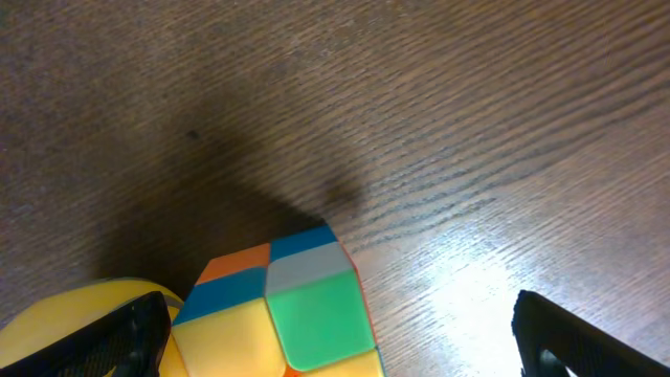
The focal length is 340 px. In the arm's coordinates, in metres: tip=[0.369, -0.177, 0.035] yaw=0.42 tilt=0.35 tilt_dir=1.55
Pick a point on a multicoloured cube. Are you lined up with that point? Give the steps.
Multicoloured cube: at (283, 308)
Spot straight below the gripper: (331, 311)
Gap right in the picture ≈ -0.013 m
Gap up in the picture ≈ 0.005 m
Picture right, in the arm's axes = (cos(yaw), sin(yaw)) = (cos(0.42), sin(0.42)) = (0.913, 0.408)
Picture up, in the arm's axes = (-sin(yaw), cos(yaw)) = (-0.408, 0.913)
Move = gap right · picture right + gap up · picture up = -0.013 · (0.913, 0.408) + 0.005 · (-0.408, 0.913) = (-0.014, -0.001) m
Goal = tip + move = (0.369, -0.177) + (-0.014, -0.001) = (0.355, -0.178) m
Length of the move = √((-0.014)² + (-0.001)²) = 0.014 m
Lined up (within 0.02 m)? 0.014 < 0.02, so yes
